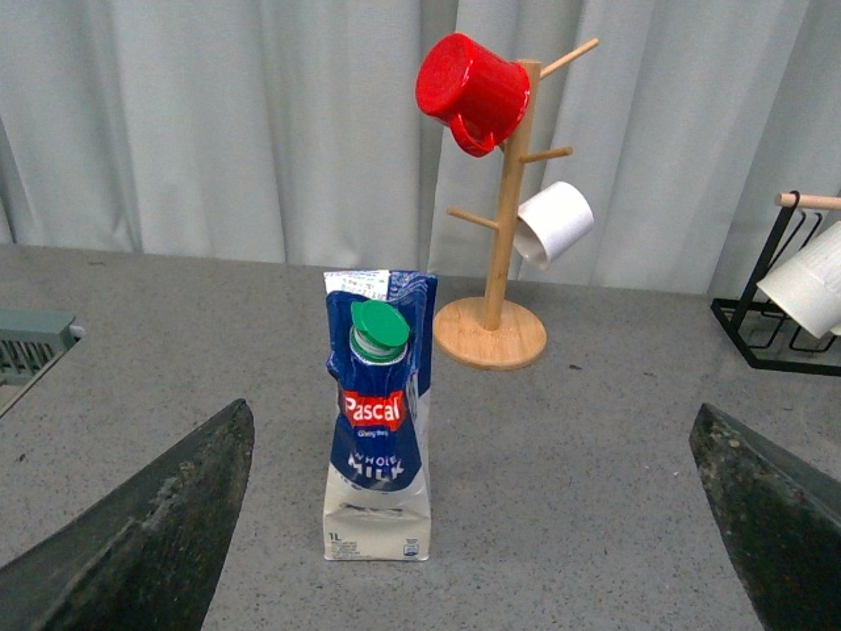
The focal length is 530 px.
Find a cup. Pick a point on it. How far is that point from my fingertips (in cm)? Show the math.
Where the fingertips would meet: at (473, 419), depth ≈ 10.2 cm
Cup: at (475, 91), depth ≈ 40.2 cm
Forward = object depth − fingertip depth = 40.2 − 10.2 = 30.0 cm
Right of the fingertips ≈ 3.2 cm
Down from the fingertips ≈ -19.7 cm
Distance = √(forward² + right² + down²) = √(30.0² + 3.2² + (-19.7)²) = 36.0 cm
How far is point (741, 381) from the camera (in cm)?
56.6
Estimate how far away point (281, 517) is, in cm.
39.4
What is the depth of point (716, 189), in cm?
64.0
